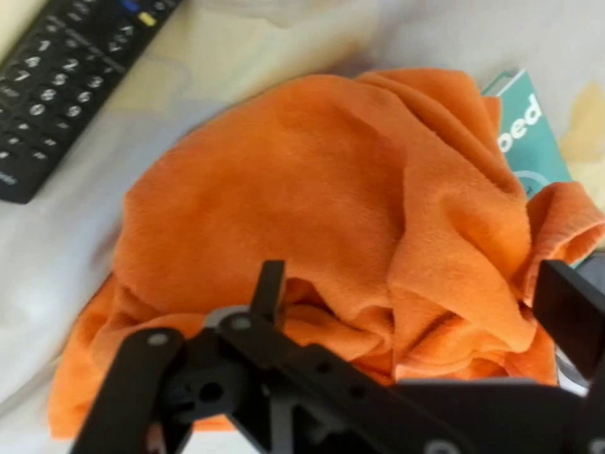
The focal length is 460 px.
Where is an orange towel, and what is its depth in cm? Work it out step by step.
Pixel: (346, 178)
Edges: (112, 265), (598, 211)
Size in the image = √((598 - 112)² + (265 - 211)²) = 489 px
Real size ≈ 28.3 cm
Depth = focal length · real size / size in the image = 460 · 28.3 / 489 = 26.6 cm
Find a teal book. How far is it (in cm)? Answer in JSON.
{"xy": [526, 140], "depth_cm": 41.3}
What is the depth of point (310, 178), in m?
0.266
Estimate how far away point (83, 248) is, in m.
0.295
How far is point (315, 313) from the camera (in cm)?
26.2
